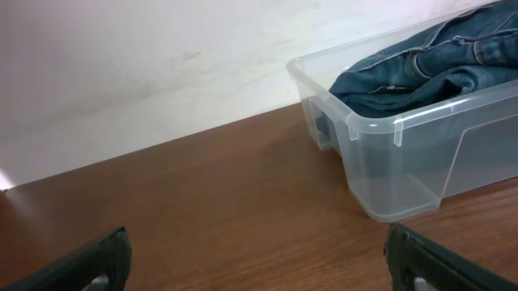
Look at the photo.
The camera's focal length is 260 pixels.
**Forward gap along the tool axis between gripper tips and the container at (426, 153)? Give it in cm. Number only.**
14.0

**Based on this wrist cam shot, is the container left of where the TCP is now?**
no

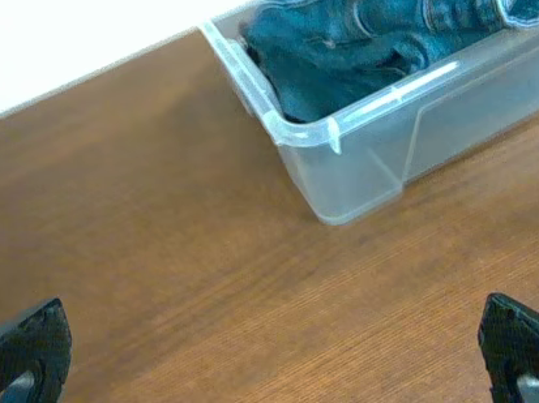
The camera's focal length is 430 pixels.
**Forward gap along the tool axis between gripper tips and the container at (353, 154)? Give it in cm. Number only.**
18.5

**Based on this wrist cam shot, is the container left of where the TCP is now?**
no

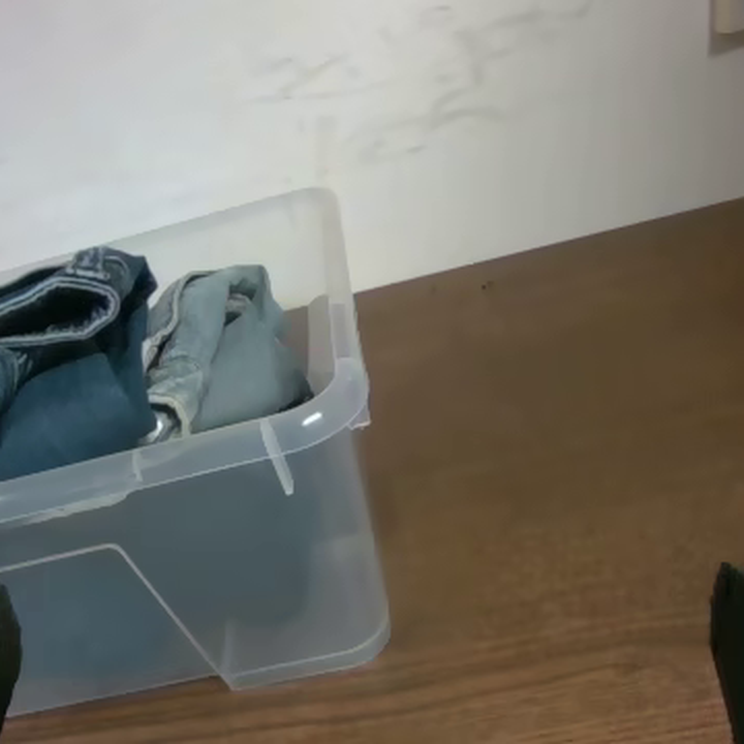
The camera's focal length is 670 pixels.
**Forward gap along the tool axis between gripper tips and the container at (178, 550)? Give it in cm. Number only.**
12.1

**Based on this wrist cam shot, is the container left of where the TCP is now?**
yes

